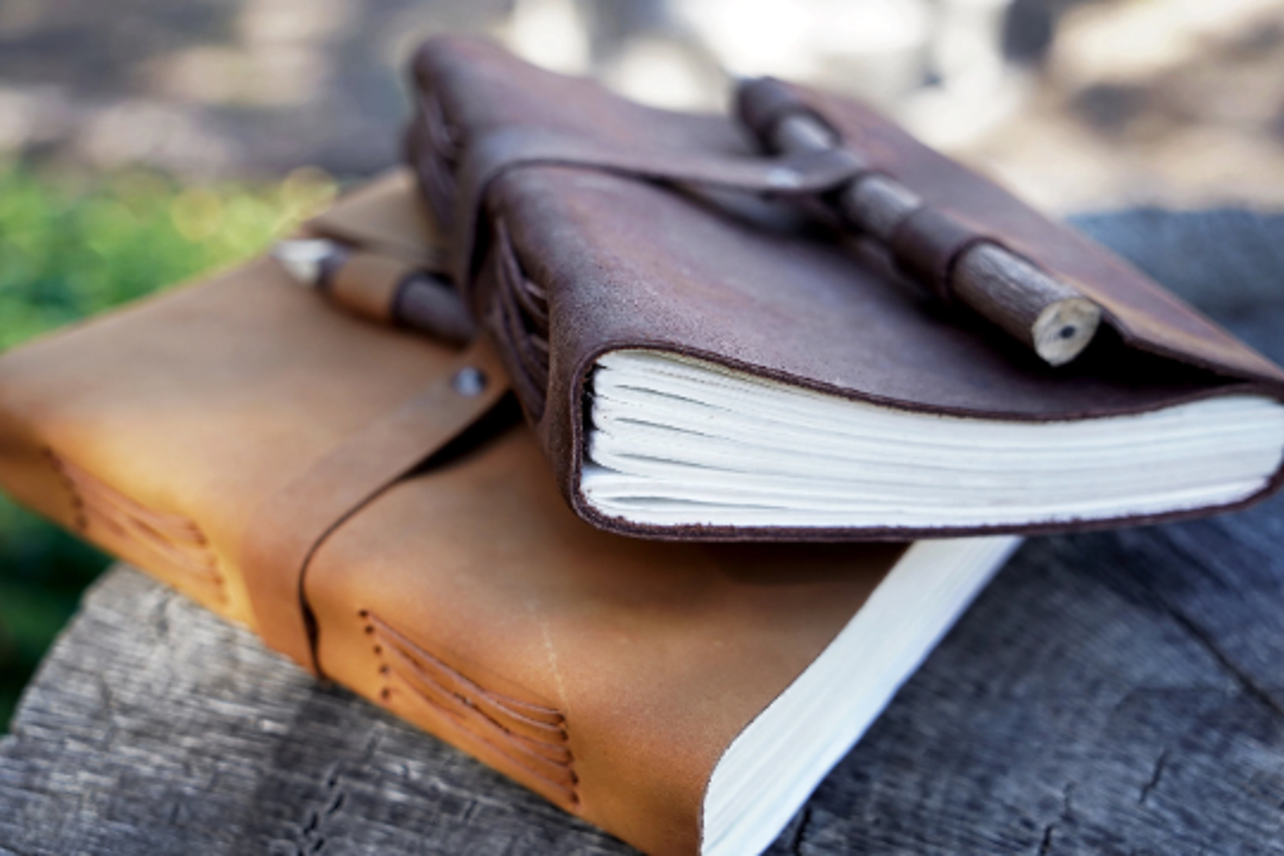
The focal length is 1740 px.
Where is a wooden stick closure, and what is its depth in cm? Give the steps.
Pixel: (973, 265)
Opposite edges: (773, 127), (1087, 345)
Span in the image = √((1087 − 773)² + (345 − 127)²) = 382 px
True span ≈ 8.4 cm
Distance from the camera = focal length × true span / span in the image = 1740 × 8.4 / 382 = 38.3 cm
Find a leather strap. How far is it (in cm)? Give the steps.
Pixel: (628, 162)
Opposite edges: (462, 186), (861, 162)
Span in the image = √((861 − 462)² + (186 − 162)²) = 400 px
True span ≈ 9.6 cm
Distance from the camera = focal length × true span / span in the image = 1740 × 9.6 / 400 = 41.8 cm
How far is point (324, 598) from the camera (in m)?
0.376
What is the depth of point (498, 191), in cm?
40.0
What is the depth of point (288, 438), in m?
0.414
